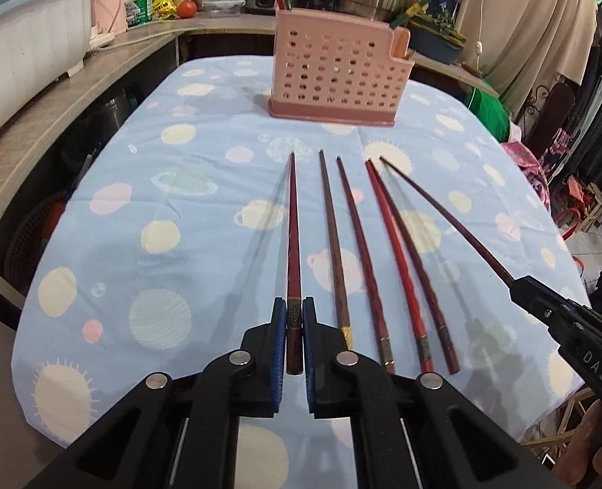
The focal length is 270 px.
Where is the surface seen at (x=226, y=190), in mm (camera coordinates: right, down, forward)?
(-69, -49, 241)

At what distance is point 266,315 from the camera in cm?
18.1

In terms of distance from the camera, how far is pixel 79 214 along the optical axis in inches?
7.92

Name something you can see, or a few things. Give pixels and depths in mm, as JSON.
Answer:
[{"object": "pink perforated plastic holder", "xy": [335, 67], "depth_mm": 275}]

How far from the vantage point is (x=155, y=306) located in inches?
6.69

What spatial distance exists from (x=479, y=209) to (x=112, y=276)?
38.6 cm

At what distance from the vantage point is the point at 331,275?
0.206 metres

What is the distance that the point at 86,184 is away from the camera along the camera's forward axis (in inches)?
8.81

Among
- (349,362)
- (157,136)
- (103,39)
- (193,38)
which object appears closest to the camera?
(349,362)

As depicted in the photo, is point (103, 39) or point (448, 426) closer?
point (448, 426)

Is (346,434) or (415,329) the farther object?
(415,329)

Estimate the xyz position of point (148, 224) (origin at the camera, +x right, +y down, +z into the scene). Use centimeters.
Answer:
(-13.0, -1.6, 20.8)

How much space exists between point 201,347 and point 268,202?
0.136m

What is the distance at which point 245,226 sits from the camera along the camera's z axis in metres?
0.221

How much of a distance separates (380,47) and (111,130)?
0.572m

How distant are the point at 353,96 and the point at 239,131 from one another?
6.02 inches

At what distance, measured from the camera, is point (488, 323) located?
0.639ft

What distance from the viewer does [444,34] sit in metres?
0.604
